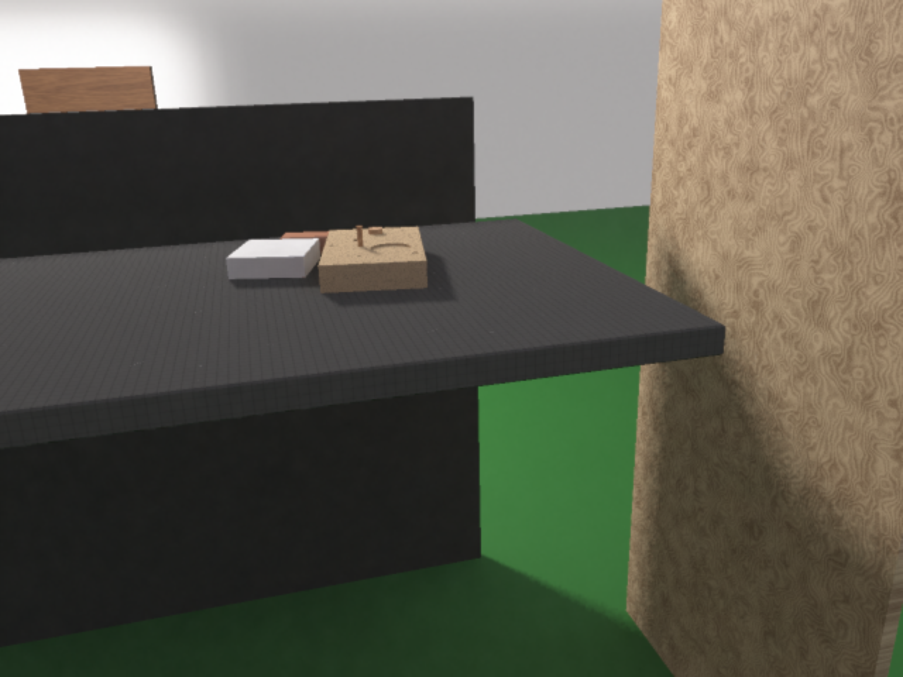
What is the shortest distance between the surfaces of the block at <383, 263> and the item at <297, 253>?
1.2cm

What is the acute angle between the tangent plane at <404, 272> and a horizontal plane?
90 degrees

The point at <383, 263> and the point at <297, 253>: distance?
13.4cm

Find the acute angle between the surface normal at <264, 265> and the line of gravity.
90 degrees

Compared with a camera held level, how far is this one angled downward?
19 degrees

